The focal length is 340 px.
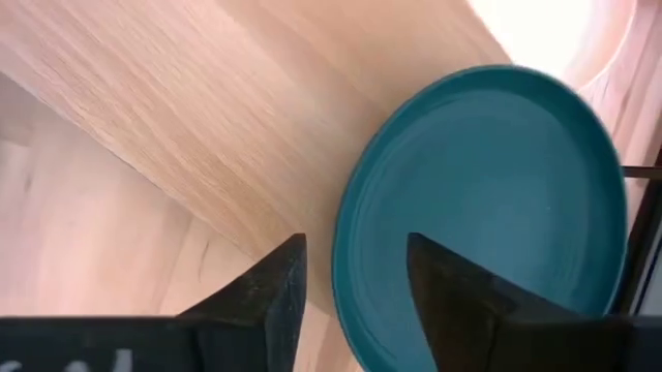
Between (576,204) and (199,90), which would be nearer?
(199,90)

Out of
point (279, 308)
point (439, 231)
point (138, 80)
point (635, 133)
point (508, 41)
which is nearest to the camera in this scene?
point (279, 308)

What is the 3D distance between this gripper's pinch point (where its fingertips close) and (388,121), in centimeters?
7.0

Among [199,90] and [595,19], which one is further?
[595,19]

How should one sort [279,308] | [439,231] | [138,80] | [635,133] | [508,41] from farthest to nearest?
1. [635,133]
2. [508,41]
3. [439,231]
4. [138,80]
5. [279,308]

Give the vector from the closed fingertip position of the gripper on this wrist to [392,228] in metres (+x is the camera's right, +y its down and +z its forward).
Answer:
(0.022, 0.003, 0.068)

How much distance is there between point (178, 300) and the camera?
0.21 metres

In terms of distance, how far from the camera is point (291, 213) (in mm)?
187

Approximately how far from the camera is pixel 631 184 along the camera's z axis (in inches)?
13.28

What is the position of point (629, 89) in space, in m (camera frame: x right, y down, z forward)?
(0.292, -0.096, 0.323)

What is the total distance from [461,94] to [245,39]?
0.12 metres

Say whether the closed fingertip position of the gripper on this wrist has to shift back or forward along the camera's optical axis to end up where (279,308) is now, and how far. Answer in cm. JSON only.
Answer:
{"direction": "back", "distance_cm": 4.0}

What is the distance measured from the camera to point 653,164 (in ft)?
1.13

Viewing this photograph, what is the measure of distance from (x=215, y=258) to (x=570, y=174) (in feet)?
0.76

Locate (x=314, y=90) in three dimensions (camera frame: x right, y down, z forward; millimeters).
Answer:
(-9, -54, 184)

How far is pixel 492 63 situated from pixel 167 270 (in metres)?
0.25

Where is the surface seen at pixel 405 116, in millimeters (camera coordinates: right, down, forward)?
(36, -35, 162)

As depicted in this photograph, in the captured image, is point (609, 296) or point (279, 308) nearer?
point (279, 308)

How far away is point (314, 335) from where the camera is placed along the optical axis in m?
0.24

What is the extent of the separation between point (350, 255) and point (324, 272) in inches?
1.42

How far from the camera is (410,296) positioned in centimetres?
18.2

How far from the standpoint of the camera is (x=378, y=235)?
0.570ft

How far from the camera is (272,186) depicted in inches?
7.19

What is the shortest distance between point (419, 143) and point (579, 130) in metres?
0.11

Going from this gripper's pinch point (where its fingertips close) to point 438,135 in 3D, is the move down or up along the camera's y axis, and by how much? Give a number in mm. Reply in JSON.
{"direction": "up", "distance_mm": 46}

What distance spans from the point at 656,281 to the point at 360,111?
14.55 inches

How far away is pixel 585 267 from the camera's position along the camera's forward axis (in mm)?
215
